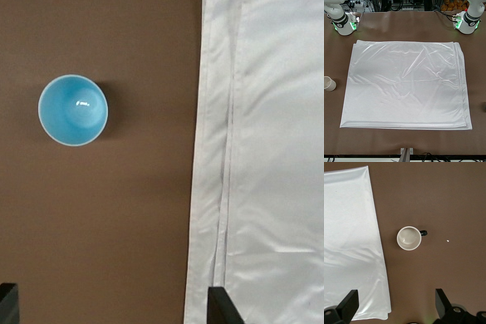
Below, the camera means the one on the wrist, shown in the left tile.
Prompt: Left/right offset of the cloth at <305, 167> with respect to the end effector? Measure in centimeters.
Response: right by 24.8 centimeters

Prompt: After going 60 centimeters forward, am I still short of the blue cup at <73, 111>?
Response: no

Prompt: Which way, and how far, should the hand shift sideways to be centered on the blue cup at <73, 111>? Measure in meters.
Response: left by 0.071 meters

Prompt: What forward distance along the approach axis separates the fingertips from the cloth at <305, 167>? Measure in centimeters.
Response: 28.8 centimeters

